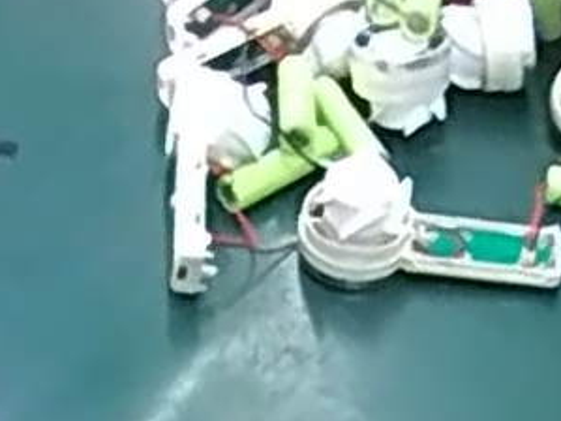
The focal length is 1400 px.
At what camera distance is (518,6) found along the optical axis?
0.578m

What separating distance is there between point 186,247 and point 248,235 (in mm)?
36

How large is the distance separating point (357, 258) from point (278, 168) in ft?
0.179

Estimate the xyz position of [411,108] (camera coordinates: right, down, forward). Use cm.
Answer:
(5.3, -4.1, 56.6)

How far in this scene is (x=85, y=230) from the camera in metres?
0.540

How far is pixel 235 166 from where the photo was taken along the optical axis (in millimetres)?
532

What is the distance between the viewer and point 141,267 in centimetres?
52.8

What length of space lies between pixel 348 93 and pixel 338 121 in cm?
1.7

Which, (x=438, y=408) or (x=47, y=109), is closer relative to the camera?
(x=438, y=408)

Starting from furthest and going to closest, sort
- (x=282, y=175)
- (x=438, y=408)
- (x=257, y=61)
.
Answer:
1. (x=257, y=61)
2. (x=282, y=175)
3. (x=438, y=408)

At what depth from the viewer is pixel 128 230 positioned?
53.6cm

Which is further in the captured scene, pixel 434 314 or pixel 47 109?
pixel 47 109

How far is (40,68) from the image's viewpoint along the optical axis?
1.994 ft

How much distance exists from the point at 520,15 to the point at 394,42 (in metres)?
0.054

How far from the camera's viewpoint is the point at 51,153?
1.835 ft

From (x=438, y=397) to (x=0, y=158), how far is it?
20.2 cm

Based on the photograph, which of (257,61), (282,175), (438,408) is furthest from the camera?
(257,61)

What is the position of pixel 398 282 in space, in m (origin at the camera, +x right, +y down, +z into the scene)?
(0.044, 0.027, 0.514)

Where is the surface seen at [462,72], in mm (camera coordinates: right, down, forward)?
(76, -58, 588)

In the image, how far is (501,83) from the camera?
590 millimetres

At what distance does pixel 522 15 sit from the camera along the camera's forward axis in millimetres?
573

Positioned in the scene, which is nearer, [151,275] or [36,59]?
[151,275]

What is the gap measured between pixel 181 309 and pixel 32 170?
10.1 centimetres
